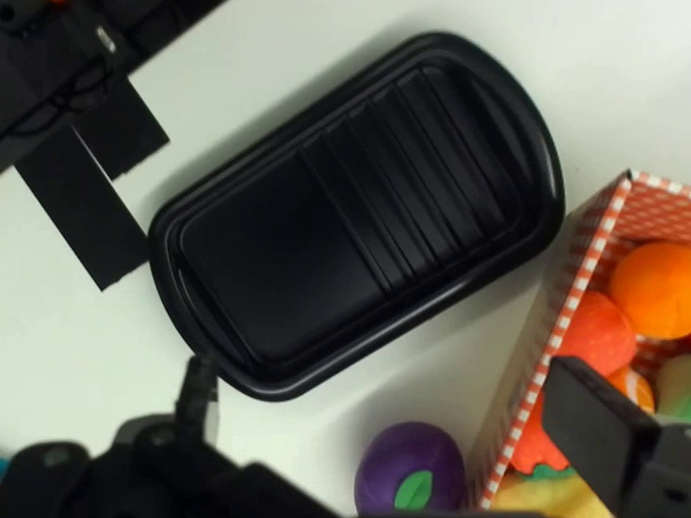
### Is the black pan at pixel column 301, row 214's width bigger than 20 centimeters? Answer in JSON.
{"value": false}

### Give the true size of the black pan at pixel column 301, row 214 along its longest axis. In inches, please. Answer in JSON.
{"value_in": 10}

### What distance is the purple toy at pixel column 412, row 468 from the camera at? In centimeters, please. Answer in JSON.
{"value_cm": 37}

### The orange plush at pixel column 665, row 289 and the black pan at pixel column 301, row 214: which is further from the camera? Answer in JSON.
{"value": "black pan"}

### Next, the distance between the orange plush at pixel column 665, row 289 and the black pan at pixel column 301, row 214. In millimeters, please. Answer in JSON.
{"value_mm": 219}

